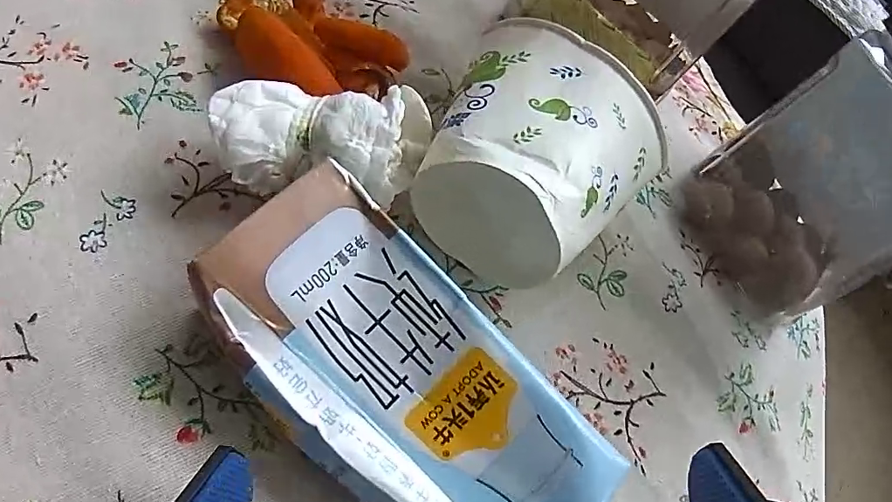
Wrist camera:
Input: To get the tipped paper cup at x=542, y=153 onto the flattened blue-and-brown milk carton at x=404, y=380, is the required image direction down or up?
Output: down
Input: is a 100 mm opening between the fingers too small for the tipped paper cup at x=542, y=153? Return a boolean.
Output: false
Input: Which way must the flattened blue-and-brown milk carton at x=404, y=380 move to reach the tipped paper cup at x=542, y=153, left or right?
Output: right
